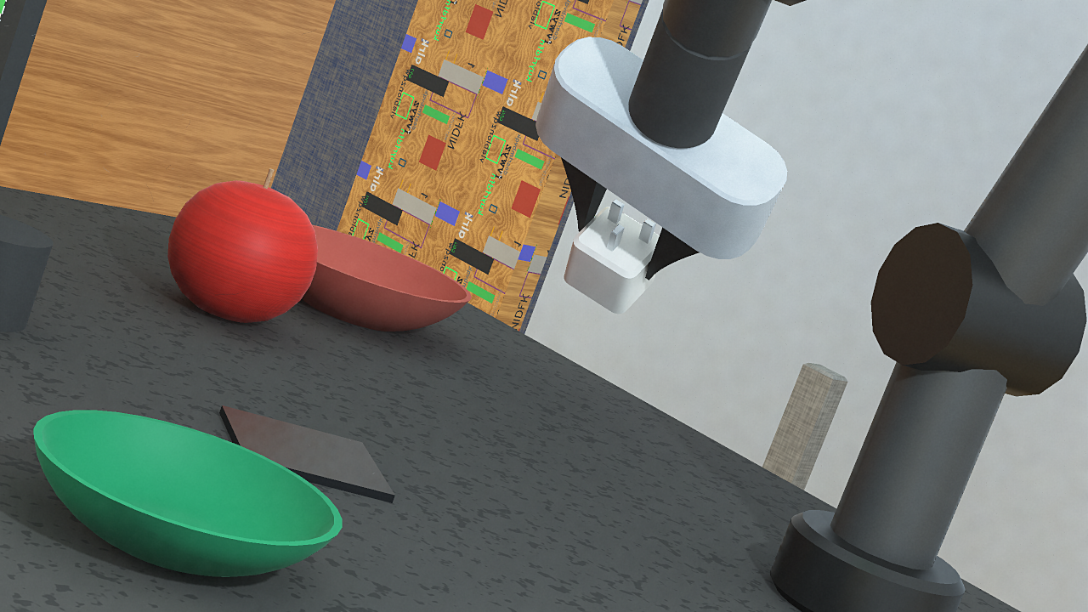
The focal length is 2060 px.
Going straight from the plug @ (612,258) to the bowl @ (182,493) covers 18.3 inches.
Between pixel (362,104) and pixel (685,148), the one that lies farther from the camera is pixel (362,104).
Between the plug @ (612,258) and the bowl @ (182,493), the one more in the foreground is the bowl.
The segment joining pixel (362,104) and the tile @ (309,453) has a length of 90.4 inches.
